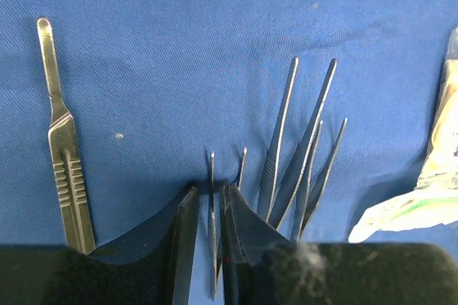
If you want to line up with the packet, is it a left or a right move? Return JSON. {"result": "right"}
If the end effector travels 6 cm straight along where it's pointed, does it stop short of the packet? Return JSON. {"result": false}
